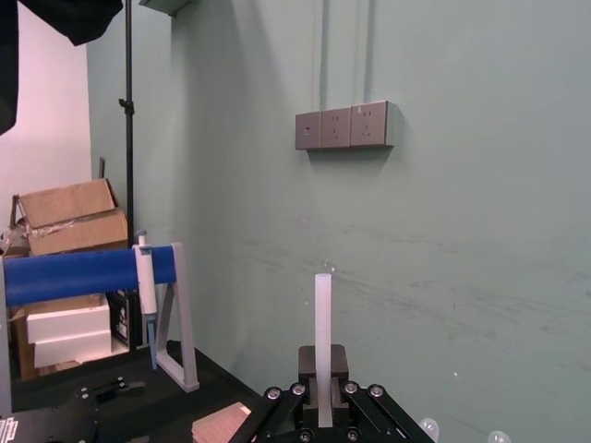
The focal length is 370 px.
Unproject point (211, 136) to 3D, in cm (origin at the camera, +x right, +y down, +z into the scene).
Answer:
(-30.2, -31.4, 124.6)

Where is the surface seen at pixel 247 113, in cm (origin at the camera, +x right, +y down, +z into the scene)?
(-15.7, -34.2, 109.4)

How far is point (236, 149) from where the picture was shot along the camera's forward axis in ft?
3.747

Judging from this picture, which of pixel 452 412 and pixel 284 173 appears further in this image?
pixel 284 173

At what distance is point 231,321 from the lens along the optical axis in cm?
123.5

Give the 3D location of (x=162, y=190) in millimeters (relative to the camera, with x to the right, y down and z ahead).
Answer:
(-583, -158, 1556)

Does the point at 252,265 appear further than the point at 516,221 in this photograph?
Yes

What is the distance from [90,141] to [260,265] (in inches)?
72.96

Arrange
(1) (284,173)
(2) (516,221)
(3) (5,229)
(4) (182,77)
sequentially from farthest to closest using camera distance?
(3) (5,229) → (4) (182,77) → (1) (284,173) → (2) (516,221)

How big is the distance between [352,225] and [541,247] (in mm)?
375

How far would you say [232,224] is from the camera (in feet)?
3.897

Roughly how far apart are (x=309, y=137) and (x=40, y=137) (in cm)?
204.9

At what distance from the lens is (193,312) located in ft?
4.725

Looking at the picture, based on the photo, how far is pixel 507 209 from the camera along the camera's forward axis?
601 mm

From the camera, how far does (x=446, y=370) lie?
69.3 cm

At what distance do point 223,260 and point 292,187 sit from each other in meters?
0.421

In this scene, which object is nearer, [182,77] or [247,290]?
[247,290]

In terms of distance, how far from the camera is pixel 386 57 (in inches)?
29.30

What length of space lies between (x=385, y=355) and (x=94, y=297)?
4.544ft

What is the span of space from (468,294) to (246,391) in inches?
17.82

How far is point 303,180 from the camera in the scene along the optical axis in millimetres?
941

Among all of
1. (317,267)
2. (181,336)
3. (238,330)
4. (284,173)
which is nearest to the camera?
(181,336)

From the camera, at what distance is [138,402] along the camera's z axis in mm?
643
